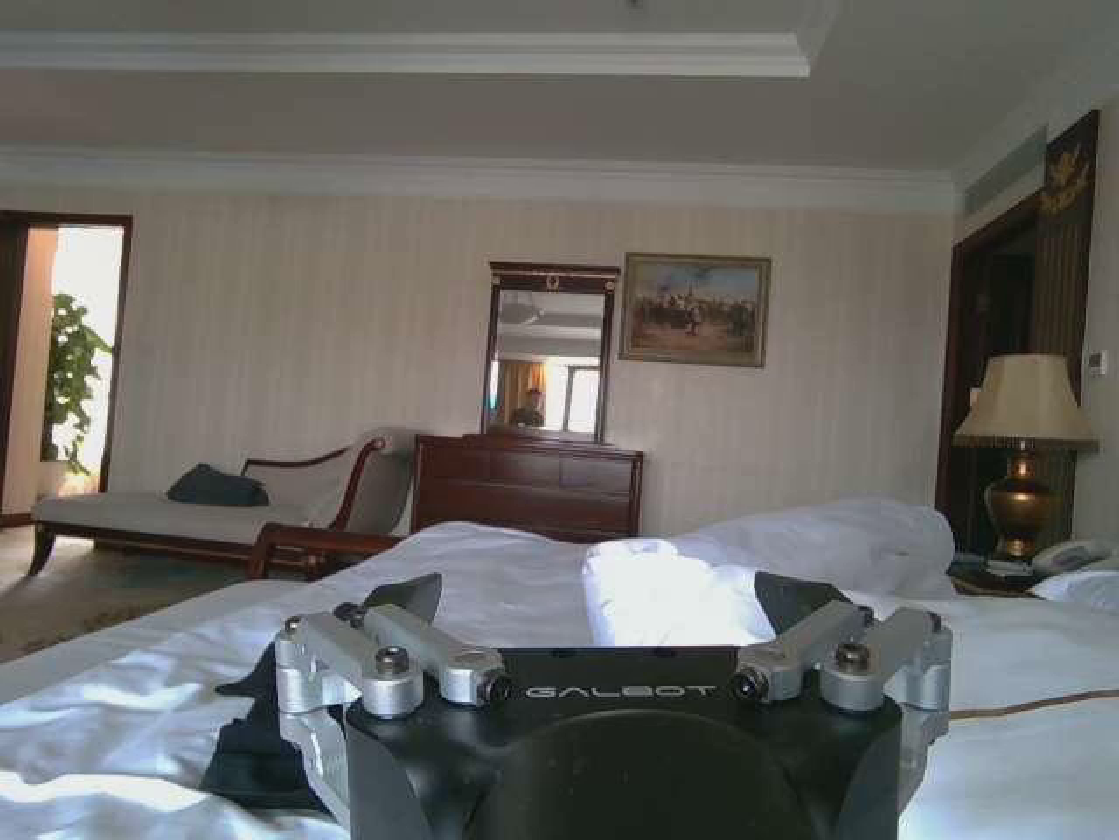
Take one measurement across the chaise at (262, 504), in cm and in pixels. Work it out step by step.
Real size ~ 182.1 cm
Edge pixels: (36, 550), (410, 475)
Apparent size = sqrt((410 - 36)**2 + (550 - 475)**2) = 381 px
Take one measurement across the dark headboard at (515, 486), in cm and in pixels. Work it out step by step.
Real size ~ 109.0 cm
Edge pixels: (416, 480), (639, 495)
Apparent size = sqrt((639 - 416)**2 + (495 - 480)**2) = 224 px
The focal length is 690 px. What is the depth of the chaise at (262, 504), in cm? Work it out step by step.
Distance = focal length * real size / apparent size = 690 * 182.1 / 381 = 329.8 cm
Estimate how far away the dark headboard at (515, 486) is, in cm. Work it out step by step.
Distance = focal length * real size / apparent size = 690 * 109.0 / 224 = 335.8 cm
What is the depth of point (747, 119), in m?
3.12
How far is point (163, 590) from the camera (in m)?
3.23
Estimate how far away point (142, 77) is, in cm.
314.8
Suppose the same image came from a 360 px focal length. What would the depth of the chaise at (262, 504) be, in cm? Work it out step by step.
Distance = focal length * real size / apparent size = 360 * 182.1 / 381 = 172.1 cm
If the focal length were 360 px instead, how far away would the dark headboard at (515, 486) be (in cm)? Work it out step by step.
Distance = focal length * real size / apparent size = 360 * 109.0 / 224 = 175.2 cm
